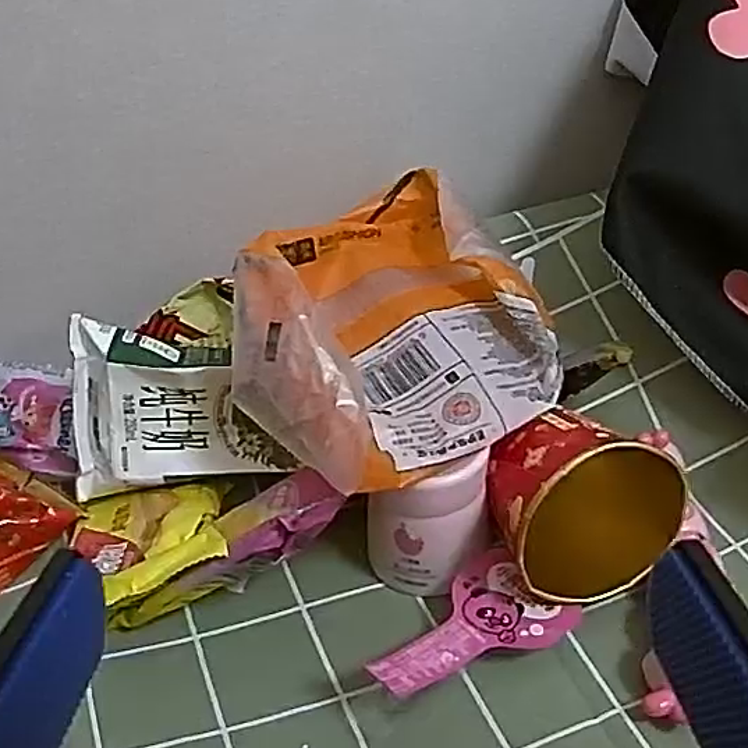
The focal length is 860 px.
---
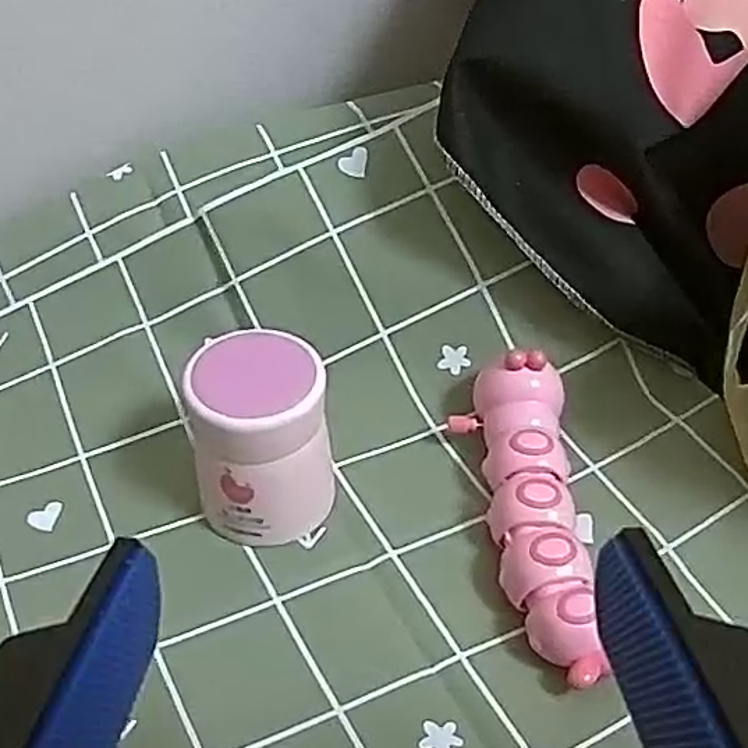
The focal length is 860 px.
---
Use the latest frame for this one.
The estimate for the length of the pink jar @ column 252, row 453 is 3.2 inches.
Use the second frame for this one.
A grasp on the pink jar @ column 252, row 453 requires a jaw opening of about 1.9 inches.
